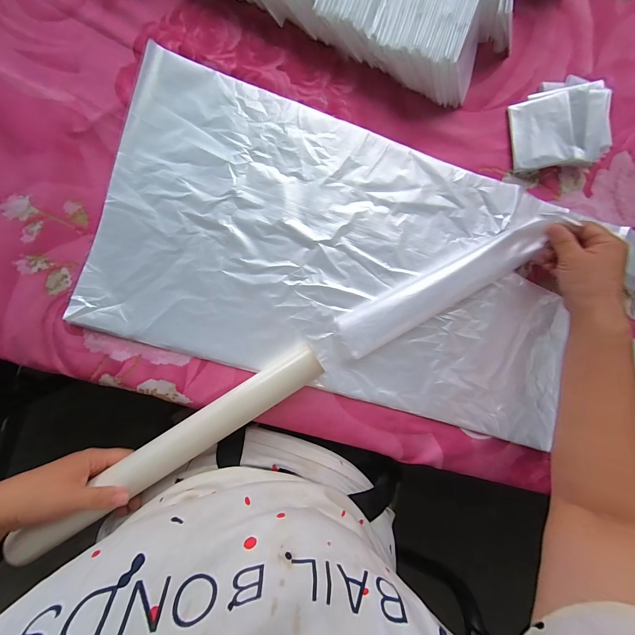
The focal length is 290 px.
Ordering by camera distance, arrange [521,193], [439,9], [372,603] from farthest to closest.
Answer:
[521,193]
[439,9]
[372,603]

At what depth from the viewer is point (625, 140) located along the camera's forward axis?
0.372 metres

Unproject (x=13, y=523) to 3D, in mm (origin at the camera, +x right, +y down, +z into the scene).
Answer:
(-263, 179, 248)

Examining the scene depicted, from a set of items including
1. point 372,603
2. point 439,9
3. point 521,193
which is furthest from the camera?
point 521,193

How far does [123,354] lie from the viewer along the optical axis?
1.038 feet

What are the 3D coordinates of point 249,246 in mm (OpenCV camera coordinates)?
(-78, -81, 328)

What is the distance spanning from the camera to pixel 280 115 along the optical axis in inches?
12.77

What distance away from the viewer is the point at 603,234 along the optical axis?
308 mm

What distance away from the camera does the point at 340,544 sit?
8.34 inches

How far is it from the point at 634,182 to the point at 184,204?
0.567 m

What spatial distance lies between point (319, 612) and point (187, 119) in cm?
44.0

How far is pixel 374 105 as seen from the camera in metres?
0.339

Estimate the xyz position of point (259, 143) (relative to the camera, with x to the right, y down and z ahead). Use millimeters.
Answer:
(-66, -197, 324)

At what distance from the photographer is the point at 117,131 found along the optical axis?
1.013ft

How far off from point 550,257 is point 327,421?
1.079 ft

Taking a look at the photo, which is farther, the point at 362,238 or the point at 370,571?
the point at 362,238

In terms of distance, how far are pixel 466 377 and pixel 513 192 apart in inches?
9.23

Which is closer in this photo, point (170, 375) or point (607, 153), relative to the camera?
point (170, 375)

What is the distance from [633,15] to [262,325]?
0.620m

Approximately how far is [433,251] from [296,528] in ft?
1.043

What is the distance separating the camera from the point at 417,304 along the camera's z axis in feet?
1.078

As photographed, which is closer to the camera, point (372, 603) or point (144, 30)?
point (372, 603)

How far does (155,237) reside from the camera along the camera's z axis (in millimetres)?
314
